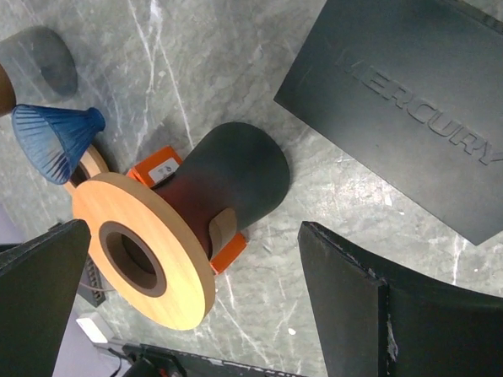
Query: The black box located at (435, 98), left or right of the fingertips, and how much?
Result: About 129 millimetres right.
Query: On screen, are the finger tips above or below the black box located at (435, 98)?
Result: In the photo, the finger tips are below the black box located at (435, 98).
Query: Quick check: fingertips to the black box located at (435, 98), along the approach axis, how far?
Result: Around 80 millimetres to go.
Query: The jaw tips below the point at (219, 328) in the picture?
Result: No.
